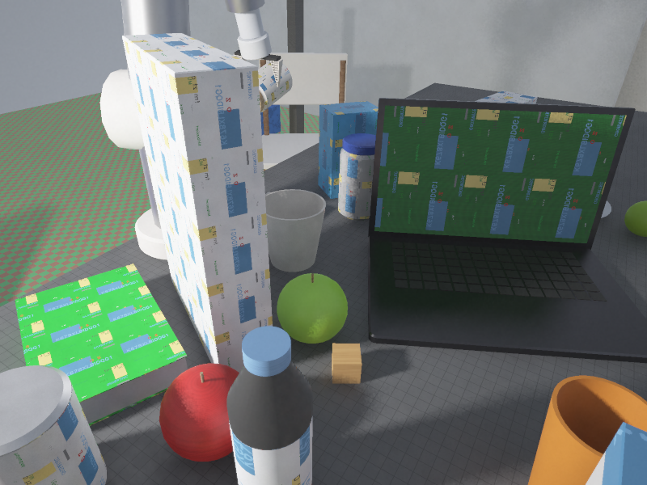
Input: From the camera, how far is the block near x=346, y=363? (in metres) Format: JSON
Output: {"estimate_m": 0.434}
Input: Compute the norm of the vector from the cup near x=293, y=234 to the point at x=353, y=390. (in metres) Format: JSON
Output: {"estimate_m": 0.215}
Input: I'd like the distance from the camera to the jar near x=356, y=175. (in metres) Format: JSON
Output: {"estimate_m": 0.692}
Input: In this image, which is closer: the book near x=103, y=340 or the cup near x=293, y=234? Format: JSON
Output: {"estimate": "book"}
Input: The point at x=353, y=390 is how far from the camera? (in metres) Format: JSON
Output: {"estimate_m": 0.440}
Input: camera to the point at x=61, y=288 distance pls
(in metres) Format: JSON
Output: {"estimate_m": 0.517}
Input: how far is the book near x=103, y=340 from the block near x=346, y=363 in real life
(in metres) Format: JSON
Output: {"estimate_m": 0.248}
